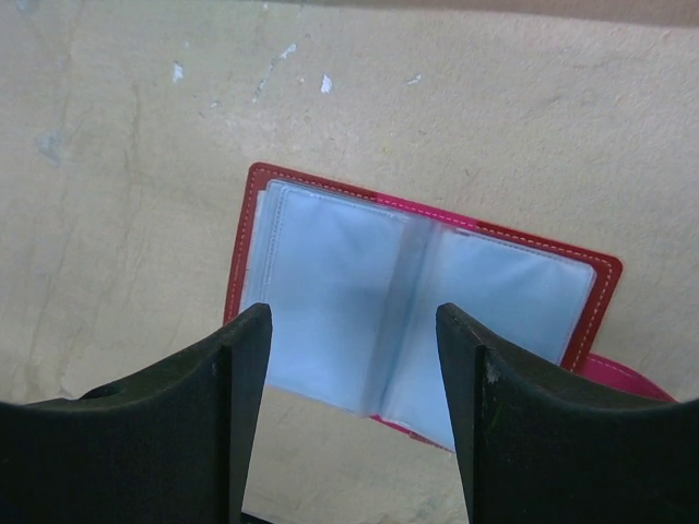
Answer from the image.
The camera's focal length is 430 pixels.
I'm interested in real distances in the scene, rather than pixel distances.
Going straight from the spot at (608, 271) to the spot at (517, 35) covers 98 mm.
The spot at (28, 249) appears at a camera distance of 235 mm.
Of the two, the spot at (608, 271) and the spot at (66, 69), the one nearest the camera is the spot at (608, 271).
